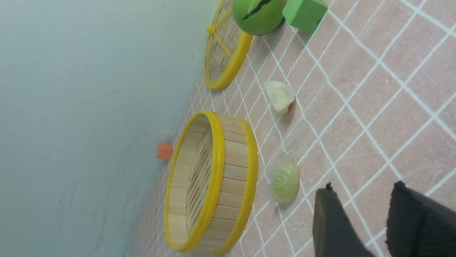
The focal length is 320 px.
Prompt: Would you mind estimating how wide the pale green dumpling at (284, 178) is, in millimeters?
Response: about 34 millimeters

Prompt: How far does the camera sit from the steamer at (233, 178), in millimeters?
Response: about 430 millimeters

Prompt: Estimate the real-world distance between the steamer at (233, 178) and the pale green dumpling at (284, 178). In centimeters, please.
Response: about 9 centimeters

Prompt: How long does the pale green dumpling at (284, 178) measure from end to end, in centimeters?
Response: about 6 centimeters

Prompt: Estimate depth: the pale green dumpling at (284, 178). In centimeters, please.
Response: about 36 centimeters

